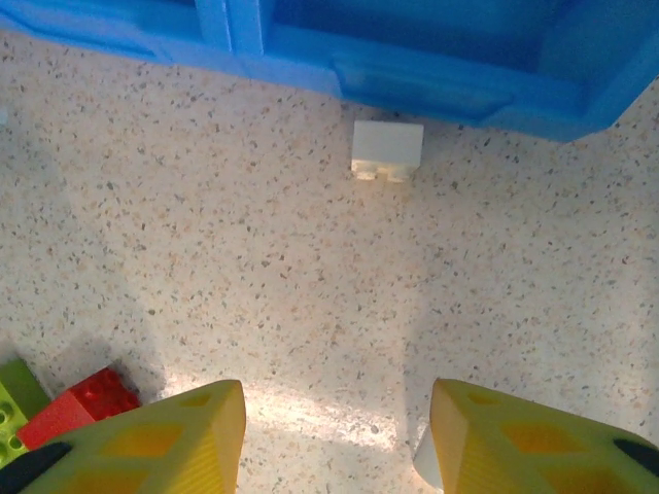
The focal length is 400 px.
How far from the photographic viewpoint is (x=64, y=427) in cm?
20.0

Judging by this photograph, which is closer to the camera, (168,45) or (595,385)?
(168,45)

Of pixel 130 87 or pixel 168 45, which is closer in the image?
pixel 168 45

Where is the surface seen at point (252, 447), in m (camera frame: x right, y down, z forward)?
(-0.045, 0.112, 0.229)

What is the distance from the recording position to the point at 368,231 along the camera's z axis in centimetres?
21.9

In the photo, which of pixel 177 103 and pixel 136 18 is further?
pixel 177 103

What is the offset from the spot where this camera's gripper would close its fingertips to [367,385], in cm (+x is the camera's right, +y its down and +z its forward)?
(1.9, 4.0, 13.1)

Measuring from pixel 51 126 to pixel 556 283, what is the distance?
291mm

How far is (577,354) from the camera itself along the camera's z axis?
0.217 metres

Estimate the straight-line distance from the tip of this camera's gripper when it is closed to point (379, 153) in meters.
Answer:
0.123

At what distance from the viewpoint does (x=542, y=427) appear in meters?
0.070

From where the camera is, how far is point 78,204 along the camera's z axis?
225 millimetres

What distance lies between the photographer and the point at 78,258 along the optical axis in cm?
22.7

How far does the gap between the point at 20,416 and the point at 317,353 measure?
0.536ft

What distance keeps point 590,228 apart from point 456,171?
7.8 centimetres

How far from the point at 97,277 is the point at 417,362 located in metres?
0.186

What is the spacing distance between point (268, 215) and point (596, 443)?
0.600ft

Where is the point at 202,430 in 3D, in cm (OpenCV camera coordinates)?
(-2.2, 3.0, 6.7)

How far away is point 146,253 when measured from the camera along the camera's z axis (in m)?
0.225

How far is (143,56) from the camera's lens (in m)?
0.189

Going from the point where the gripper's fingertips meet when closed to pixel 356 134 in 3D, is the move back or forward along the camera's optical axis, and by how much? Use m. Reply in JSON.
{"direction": "forward", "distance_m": 0.092}

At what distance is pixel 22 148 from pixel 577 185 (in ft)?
1.004

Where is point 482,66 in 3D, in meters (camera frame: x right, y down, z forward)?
(0.060, -0.073, 0.158)

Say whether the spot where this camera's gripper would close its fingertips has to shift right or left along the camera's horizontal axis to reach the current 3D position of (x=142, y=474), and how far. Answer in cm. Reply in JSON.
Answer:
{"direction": "left", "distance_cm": 2.8}

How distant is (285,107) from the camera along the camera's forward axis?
0.712 feet
